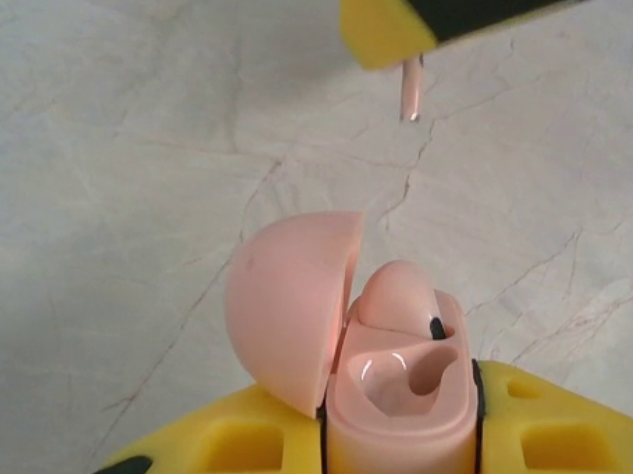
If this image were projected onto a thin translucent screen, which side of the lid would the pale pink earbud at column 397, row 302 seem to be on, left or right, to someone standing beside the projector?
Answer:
right
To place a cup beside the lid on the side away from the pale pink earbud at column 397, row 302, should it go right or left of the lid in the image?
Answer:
left
